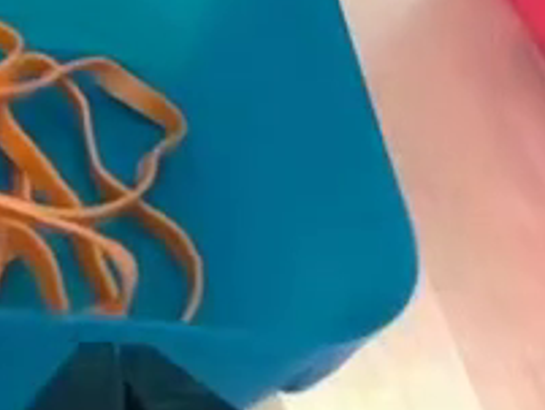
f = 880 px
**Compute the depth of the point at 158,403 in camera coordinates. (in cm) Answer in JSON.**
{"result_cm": 8.6}

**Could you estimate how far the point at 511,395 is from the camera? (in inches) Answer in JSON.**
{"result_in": 8.4}

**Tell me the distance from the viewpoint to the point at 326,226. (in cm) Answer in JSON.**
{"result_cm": 15.2}

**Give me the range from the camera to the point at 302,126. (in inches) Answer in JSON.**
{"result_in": 6.5}

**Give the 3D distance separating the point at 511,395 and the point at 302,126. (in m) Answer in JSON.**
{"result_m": 0.088}

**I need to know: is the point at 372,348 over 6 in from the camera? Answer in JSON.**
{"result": true}

